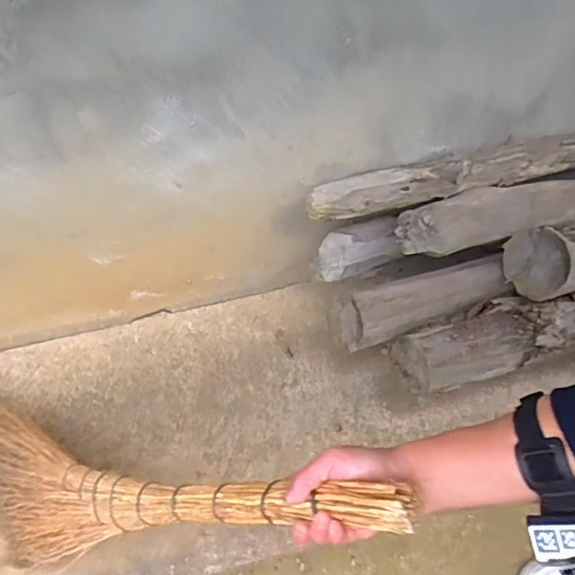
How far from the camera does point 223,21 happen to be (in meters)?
0.537

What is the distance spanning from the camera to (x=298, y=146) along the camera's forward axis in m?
0.739

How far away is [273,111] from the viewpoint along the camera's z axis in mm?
666

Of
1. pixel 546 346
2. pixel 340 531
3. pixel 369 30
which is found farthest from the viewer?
pixel 546 346

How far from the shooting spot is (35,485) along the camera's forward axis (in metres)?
0.738

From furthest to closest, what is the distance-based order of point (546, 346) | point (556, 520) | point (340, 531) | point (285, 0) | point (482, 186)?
point (482, 186) → point (546, 346) → point (285, 0) → point (340, 531) → point (556, 520)

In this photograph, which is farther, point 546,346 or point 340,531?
point 546,346

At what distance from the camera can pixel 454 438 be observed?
0.410 meters

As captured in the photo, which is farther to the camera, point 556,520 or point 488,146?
point 488,146

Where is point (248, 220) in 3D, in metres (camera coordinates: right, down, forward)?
(-0.069, -0.118, 0.844)

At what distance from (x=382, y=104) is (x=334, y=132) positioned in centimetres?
8.1

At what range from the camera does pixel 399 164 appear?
2.671ft

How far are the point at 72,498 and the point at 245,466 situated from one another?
1.022 feet

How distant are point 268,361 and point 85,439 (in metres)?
0.382

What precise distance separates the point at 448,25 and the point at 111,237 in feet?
1.954

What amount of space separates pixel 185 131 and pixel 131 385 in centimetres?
54.8

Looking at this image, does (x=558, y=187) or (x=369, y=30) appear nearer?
(x=369, y=30)

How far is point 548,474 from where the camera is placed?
13.64 inches

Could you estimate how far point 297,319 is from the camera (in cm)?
104.9

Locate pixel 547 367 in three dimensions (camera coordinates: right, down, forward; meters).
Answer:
(0.533, 0.164, 0.972)

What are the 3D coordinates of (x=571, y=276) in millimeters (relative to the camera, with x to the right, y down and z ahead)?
(412, -17, 689)

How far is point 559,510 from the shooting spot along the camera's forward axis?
0.348 m

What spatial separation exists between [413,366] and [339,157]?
13.97 inches
